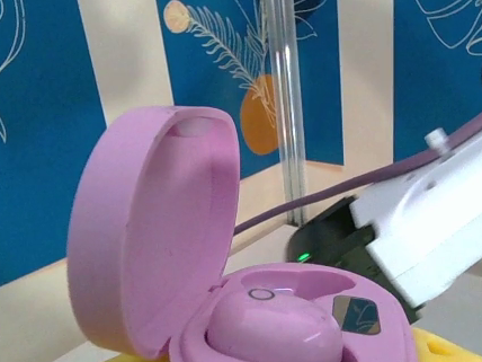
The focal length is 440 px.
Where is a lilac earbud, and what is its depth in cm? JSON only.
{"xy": [280, 332], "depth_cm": 6.3}
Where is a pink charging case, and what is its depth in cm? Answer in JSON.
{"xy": [158, 193], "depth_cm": 7.8}
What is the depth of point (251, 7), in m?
0.84
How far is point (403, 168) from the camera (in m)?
0.25
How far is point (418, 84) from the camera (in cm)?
76.3
